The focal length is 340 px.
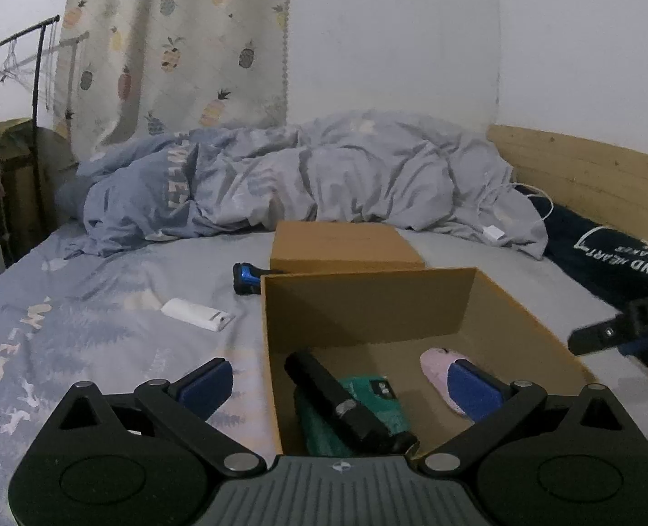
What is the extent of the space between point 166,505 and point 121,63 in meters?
1.564

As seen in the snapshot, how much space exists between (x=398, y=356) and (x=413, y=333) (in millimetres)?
45

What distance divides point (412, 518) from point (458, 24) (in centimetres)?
178.5

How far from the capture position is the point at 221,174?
924 mm

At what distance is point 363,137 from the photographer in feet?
3.566

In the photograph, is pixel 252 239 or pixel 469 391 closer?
pixel 469 391

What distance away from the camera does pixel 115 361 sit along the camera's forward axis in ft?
1.251

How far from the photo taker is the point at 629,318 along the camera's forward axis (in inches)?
5.35

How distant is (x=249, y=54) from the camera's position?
117.8cm

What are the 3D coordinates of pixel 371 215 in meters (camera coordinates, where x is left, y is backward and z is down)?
(-0.138, -0.992, -0.140)

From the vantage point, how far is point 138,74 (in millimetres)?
1105

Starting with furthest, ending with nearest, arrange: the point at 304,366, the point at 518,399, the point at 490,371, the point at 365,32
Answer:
the point at 365,32, the point at 490,371, the point at 304,366, the point at 518,399

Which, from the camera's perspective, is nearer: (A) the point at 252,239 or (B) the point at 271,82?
(A) the point at 252,239

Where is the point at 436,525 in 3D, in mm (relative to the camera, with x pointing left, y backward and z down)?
(-17, -39, 41)

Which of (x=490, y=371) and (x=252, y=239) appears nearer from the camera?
(x=490, y=371)

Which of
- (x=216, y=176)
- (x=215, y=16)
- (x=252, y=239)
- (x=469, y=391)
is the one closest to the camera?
(x=469, y=391)

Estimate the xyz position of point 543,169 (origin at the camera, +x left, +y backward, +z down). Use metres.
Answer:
(-0.886, -1.140, -0.396)

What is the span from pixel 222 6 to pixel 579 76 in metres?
1.455

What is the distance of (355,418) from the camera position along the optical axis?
23.5 centimetres

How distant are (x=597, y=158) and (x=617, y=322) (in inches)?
44.66

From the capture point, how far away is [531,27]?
104.8 centimetres

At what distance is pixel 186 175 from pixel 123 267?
359 millimetres

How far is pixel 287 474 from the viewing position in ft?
0.179
